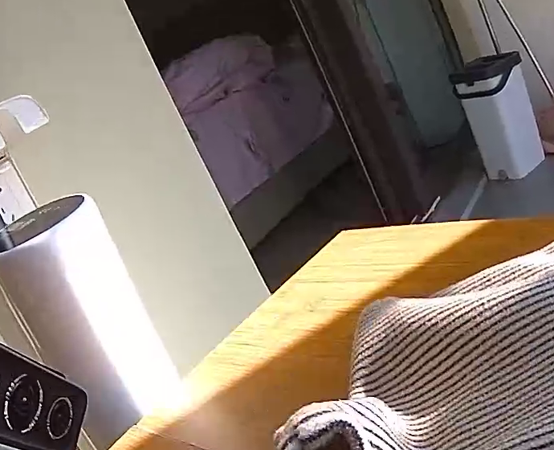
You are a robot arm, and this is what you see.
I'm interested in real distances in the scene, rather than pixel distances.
Prompt: What's the distance between the spot at (356, 289) and the spot at (200, 341)?
Response: 0.49 m

Prompt: Please report the distance between the lens and the spot at (216, 119).
Response: 1.97 m

Prompt: Looking at this photo, would you say the spot at (299, 353) is nearer to the camera than the spot at (289, 130)? Answer yes or no.
Response: yes

